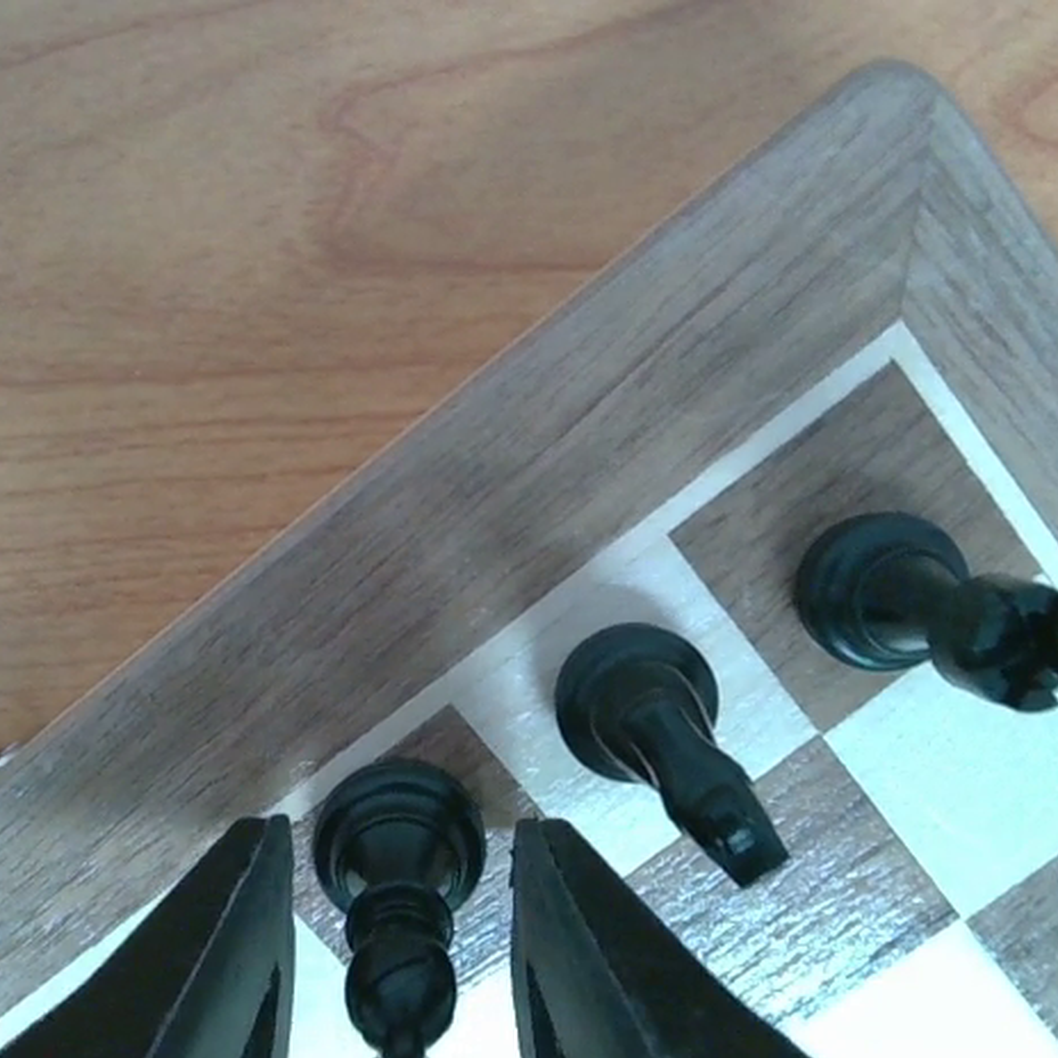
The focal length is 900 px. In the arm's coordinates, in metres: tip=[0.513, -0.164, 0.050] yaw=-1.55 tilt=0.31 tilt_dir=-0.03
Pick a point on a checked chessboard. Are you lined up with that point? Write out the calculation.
Checked chessboard: pixel (942, 936)
Going straight down, the gripper lands at: (406, 873)
Error right in the picture ≈ 0.065 m
Error up in the picture ≈ -0.013 m
Picture right, in the arm's axes = (cos(yaw), sin(yaw)) = (cos(-1.55), sin(-1.55)) = (0.021, -1.000)
Picture up, in the arm's axes = (-sin(yaw), cos(yaw)) = (1.000, 0.021)
Move = error right × picture right + error up × picture up = 0.065 × (0.021, -1.000) + (-0.013) × (1.000, 0.021) = (-0.012, -0.065) m
New position = tip + move = (0.513, -0.164) + (-0.012, -0.065) = (0.501, -0.229) m
Distance to move = √((-0.012)² + (-0.065)²) = 0.066 m
Lined up (within 0.02 m)? 0.066 ≥ 0.02, so no
